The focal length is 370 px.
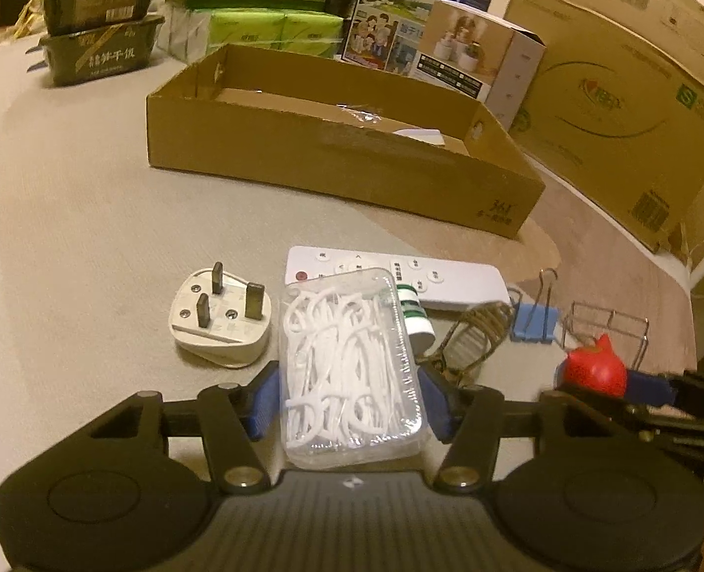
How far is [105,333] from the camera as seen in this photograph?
16.7cm

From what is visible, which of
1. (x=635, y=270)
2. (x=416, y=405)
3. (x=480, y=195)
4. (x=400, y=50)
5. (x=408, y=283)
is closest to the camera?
(x=416, y=405)

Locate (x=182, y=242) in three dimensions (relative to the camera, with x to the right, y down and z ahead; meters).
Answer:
(-0.112, -0.028, 0.224)

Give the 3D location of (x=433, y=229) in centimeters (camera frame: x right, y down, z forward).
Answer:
(6.8, -4.7, 30.3)

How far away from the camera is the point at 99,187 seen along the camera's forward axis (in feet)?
0.78

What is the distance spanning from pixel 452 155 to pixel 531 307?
129 millimetres

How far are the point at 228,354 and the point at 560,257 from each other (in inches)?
12.79

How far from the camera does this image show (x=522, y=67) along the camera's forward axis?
0.42 m

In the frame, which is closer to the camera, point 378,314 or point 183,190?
point 378,314

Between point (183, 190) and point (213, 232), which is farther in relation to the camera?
point (183, 190)

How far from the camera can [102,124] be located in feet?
0.99

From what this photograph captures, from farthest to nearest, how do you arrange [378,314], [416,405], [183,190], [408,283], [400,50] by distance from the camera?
[400,50], [183,190], [408,283], [378,314], [416,405]

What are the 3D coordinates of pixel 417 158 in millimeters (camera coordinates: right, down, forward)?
(50, -97, 267)

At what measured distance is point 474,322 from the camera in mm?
175

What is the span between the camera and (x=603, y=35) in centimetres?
34.6

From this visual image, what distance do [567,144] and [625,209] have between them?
0.14m

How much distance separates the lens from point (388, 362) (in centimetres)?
14.6

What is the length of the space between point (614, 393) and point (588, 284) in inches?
8.07

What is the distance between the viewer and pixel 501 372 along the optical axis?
0.22m

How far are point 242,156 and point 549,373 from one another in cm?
27.8

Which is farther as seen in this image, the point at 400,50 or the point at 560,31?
the point at 400,50

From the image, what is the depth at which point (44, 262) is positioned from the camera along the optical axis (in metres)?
0.18

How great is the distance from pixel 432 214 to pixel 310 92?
24.8 cm
